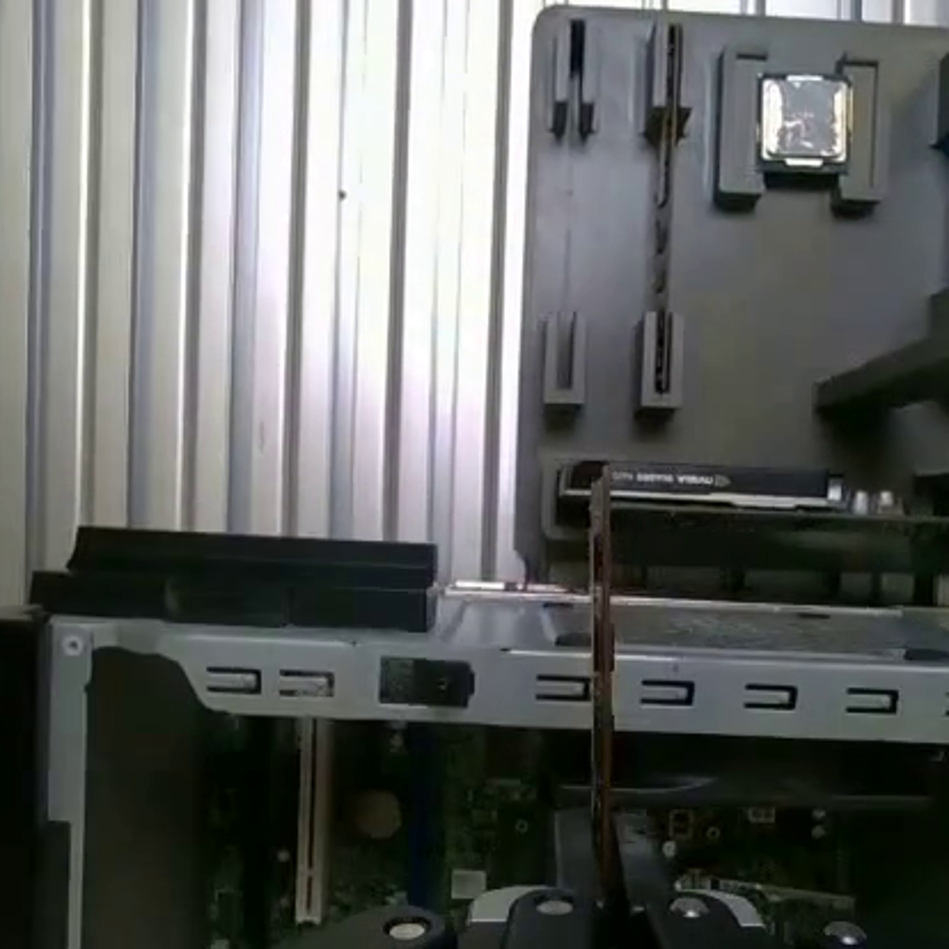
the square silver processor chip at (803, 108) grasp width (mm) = 34
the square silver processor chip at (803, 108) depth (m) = 0.34
